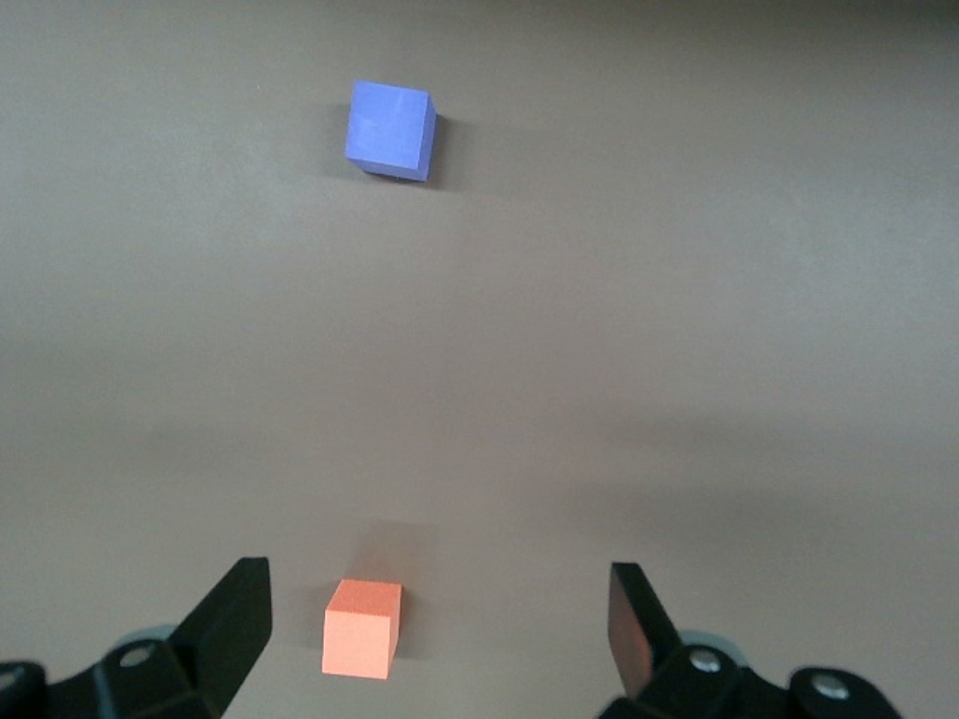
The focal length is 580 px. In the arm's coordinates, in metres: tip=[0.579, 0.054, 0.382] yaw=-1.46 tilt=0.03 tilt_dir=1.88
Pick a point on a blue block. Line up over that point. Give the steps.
Blue block: pixel (391, 128)
Spot straight below the gripper: (478, 376)
Offset right in the image: about -0.063 m
Offset up in the image: about 0.209 m
Image right, in the arm's axes = (cos(yaw), sin(yaw)) = (cos(-1.46), sin(-1.46)) = (0.111, -0.994)
Image up, in the arm's axes = (-sin(yaw), cos(yaw)) = (0.994, 0.111)
Move = offset right * image right + offset up * image up = -0.063 * (0.111, -0.994) + 0.209 * (0.994, 0.111) = (0.201, 0.086) m
New position = tip + move = (0.579, 0.054) + (0.201, 0.086) = (0.780, 0.140) m
Distance to move = sqrt(0.201^2 + 0.086^2) = 0.219 m
Already lined up (within 0.02 m)? 0.219 >= 0.02, so no
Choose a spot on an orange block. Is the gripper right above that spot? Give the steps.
Orange block: pixel (361, 622)
Spot straight below the gripper: (478, 376)
Offset right in the image: about -0.109 m
Offset up in the image: about -0.217 m
Image right, in the arm's axes = (cos(yaw), sin(yaw)) = (cos(-1.46), sin(-1.46)) = (0.111, -0.994)
Image up, in the arm's axes = (-sin(yaw), cos(yaw)) = (0.994, 0.111)
Move = offset right * image right + offset up * image up = -0.109 * (0.111, -0.994) + (-0.217) * (0.994, 0.111) = (-0.228, 0.084) m
New position = tip + move = (0.579, 0.054) + (-0.228, 0.084) = (0.351, 0.138) m
Distance to move = sqrt((-0.228)^2 + 0.084^2) = 0.243 m
Lined up (within 0.02 m)? 0.243 >= 0.02, so no
